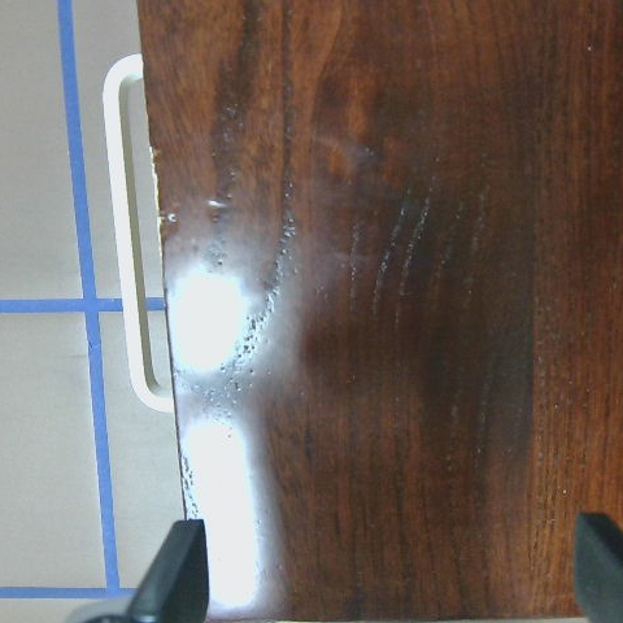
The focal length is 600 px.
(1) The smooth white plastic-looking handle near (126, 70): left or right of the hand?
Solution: Left
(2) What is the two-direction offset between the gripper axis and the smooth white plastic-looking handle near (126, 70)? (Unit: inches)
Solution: 4.3 in left / 6.1 in up
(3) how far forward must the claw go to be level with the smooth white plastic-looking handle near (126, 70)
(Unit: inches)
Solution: Approx. 5.1 in
